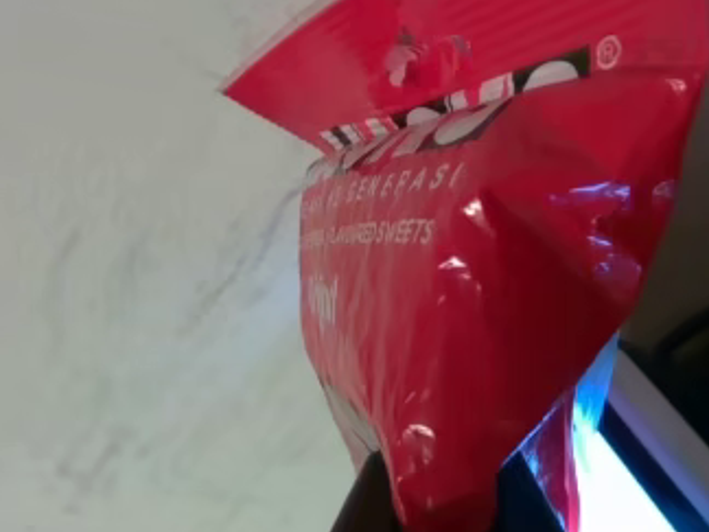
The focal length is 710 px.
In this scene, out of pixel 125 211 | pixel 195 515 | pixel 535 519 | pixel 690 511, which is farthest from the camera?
pixel 195 515

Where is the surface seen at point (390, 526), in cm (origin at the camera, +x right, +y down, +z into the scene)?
(0.4, 2.7, 7.3)

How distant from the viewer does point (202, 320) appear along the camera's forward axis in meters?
0.218

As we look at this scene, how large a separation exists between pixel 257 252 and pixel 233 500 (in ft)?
0.526

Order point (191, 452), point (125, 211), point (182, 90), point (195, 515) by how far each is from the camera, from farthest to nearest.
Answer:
point (195, 515) > point (191, 452) > point (125, 211) > point (182, 90)

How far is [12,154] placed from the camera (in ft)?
0.564

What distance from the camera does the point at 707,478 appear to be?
4.71 inches

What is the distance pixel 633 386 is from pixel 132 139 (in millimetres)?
121

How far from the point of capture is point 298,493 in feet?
1.014

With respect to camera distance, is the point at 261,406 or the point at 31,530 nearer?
the point at 261,406

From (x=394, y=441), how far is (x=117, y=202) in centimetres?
12.5

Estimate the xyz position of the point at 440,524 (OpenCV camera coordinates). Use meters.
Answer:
(0.009, 0.027, 0.074)

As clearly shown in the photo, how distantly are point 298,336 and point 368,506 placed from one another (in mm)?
146

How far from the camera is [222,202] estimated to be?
0.181m

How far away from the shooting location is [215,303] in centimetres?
21.2

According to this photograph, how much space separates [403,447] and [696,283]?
166 mm

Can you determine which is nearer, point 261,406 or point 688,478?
point 688,478

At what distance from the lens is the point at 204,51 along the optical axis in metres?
0.149

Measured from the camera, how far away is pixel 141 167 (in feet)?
0.570

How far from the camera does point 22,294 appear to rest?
211 millimetres

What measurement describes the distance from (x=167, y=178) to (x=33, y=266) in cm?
5.3

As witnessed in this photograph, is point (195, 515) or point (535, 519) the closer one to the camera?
point (535, 519)

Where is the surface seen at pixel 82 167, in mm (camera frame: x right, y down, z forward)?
(-64, -23, 174)
